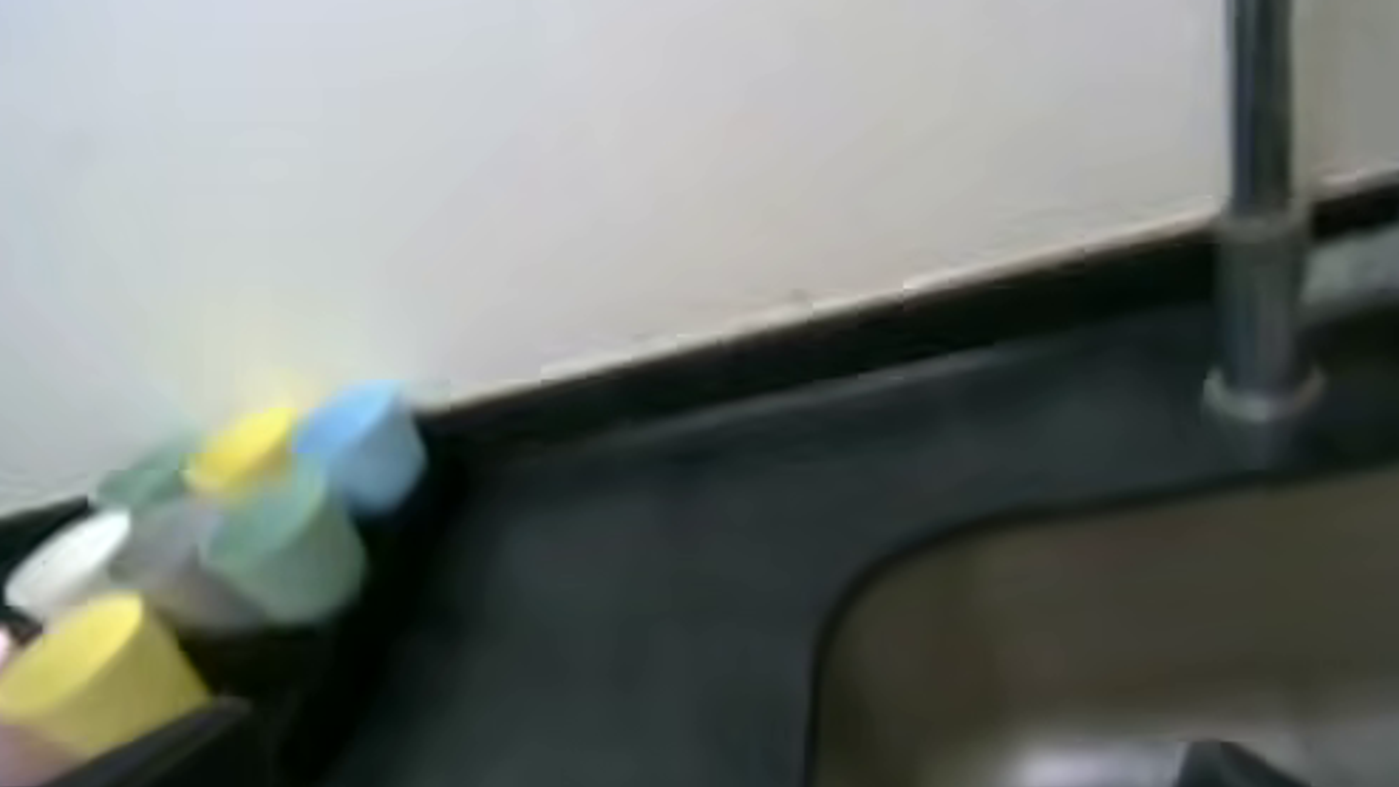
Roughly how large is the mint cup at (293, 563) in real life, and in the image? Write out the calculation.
Actual size ≈ 8.3 cm
Edge pixels: (247, 498), (329, 614)
Size in pixels = √((329 - 247)² + (614 - 498)²) = 142 px
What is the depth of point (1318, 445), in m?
0.397
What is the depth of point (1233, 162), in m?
0.381
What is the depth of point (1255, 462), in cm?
40.1
